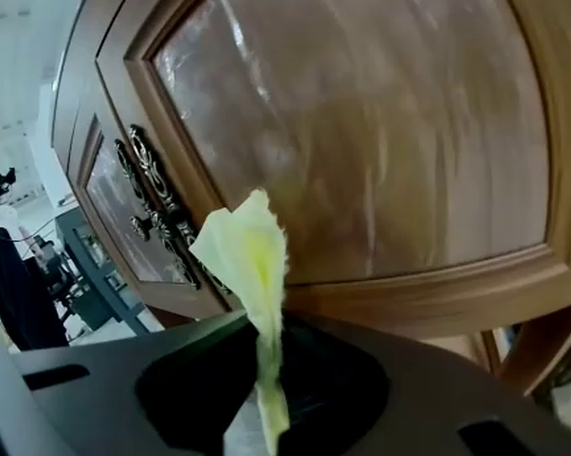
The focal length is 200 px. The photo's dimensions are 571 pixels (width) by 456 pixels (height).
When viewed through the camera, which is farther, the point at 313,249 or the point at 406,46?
the point at 313,249

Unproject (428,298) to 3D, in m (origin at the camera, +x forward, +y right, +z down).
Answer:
(0.092, 0.076, 0.038)

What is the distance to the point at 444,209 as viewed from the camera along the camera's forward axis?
73mm

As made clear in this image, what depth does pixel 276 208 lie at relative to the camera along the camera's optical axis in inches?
4.08

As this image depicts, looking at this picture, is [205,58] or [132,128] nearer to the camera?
[205,58]

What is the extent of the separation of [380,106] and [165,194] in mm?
132

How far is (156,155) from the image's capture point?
110 millimetres

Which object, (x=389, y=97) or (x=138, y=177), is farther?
(x=138, y=177)

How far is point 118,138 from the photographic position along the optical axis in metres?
0.12

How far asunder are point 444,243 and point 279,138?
90mm

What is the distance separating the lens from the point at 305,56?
0.203 ft

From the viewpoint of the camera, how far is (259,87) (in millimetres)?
74

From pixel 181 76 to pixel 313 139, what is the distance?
0.08 metres

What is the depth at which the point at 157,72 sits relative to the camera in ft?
0.28

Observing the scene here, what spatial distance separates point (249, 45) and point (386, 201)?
0.09 m

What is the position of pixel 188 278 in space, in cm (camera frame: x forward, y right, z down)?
(16.2, -8.4, 4.5)

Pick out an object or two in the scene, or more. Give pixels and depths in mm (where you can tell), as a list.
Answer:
- cloth [245, 246]
- wooden cabinet door [378, 94]: 61 mm
- dark ornate handles [155, 216]

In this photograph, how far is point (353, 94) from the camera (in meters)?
0.06
